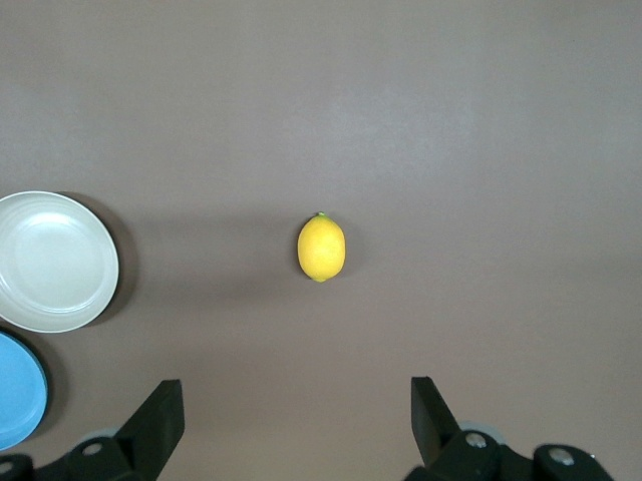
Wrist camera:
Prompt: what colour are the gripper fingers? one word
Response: black

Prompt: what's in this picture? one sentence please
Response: a yellow lemon sits on a plain greyish surface, with a white plate and part of a blue round dish at the left edge and two black gripper fingers at the bottom.

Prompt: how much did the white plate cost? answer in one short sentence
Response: i can't tell its price from the photo.

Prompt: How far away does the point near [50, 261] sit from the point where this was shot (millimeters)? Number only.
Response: 536

